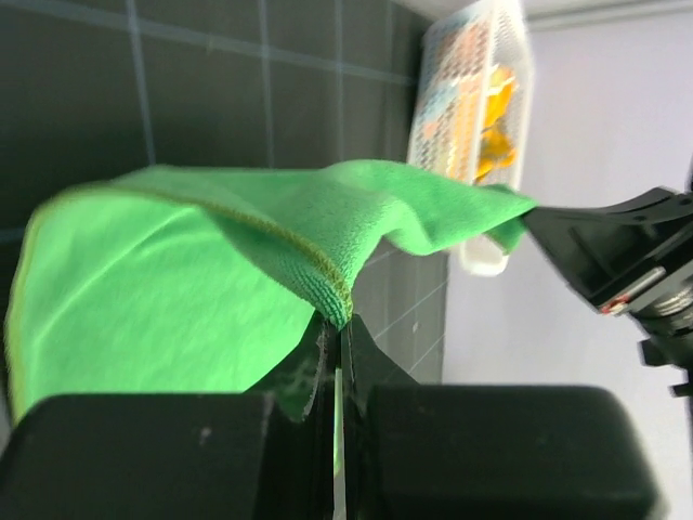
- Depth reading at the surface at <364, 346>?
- Maybe 103 mm.
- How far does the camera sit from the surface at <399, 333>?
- Roughly 631 mm.
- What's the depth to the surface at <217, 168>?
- Somewhere near 308 mm.
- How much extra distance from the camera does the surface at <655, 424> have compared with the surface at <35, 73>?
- Around 505 mm deeper.
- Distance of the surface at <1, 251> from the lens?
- Maybe 205 mm.
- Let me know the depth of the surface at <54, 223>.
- It's about 220 mm away.
